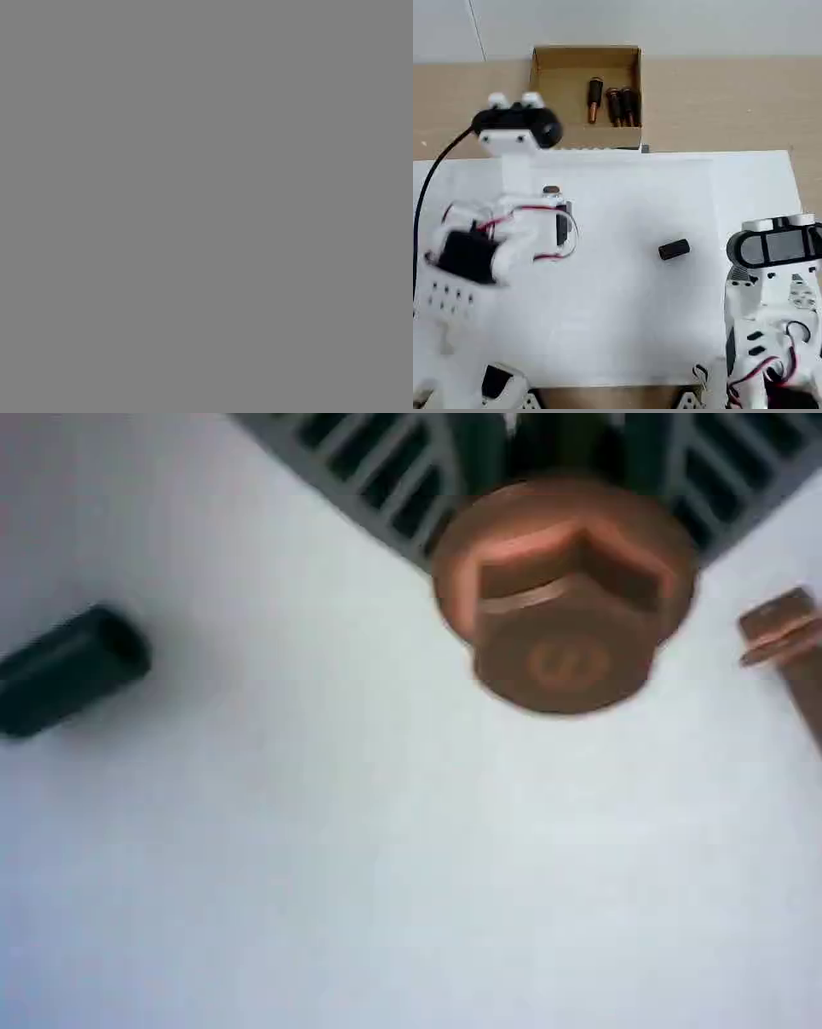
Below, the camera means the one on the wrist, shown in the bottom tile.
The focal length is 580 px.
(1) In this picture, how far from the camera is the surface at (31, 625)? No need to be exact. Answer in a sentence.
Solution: The z-distance from the camera to the surface at (31, 625) is 9 inches.
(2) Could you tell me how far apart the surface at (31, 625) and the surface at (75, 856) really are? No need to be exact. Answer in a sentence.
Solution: As the crow flies, the surface at (31, 625) to the surface at (75, 856) is 4 inches.
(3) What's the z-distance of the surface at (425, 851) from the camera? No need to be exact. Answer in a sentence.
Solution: The surface at (425, 851) appears at a camera distance of 10 inches.
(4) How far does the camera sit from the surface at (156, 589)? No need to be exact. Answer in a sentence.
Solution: From the lens, the surface at (156, 589) is about 9 inches away.
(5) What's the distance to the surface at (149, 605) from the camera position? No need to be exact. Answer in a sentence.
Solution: From the lens, the surface at (149, 605) is about 9 inches away.
